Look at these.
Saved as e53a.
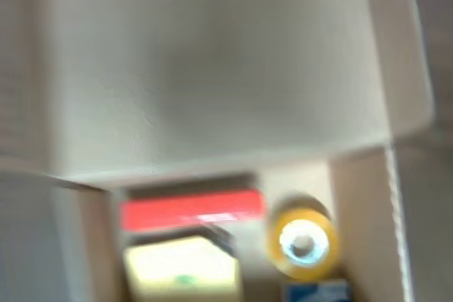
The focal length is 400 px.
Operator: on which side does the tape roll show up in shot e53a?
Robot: Right
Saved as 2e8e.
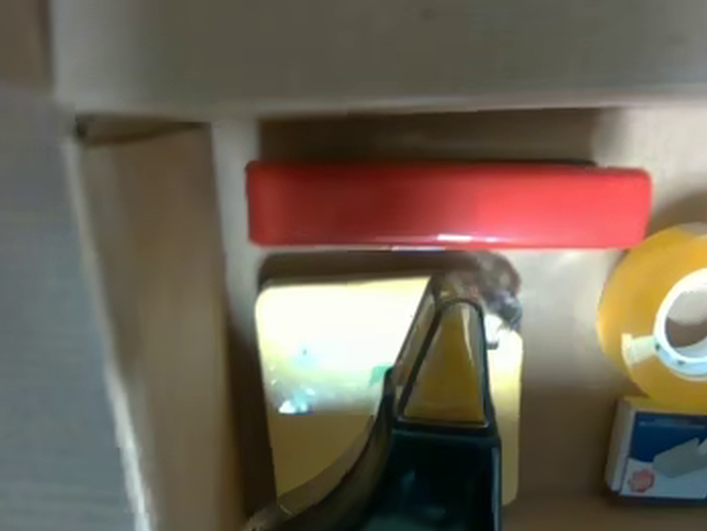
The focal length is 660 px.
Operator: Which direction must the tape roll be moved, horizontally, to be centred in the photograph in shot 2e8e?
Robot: Left
